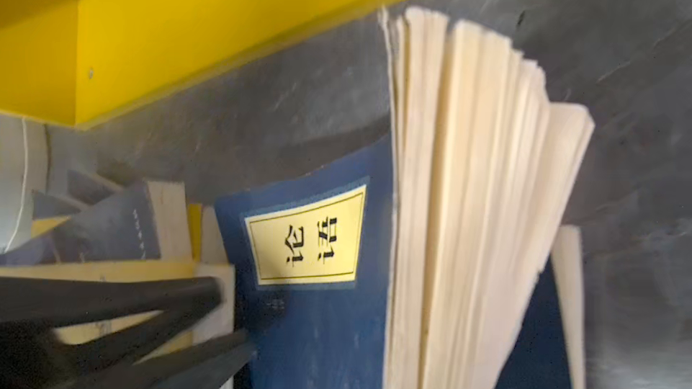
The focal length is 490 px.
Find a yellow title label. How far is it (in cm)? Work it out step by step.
Pixel: (306, 241)
Edges: (305, 205), (321, 283)
Apparent size = √((321 − 305)² + (283 − 205)²) = 80 px
True size ≈ 3.0 cm
Depth = focal length × true size / apparent size = 490 × 3.0 / 80 = 18.4 cm
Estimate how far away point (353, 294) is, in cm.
17.0
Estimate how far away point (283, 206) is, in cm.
20.4
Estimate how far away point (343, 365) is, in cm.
17.6
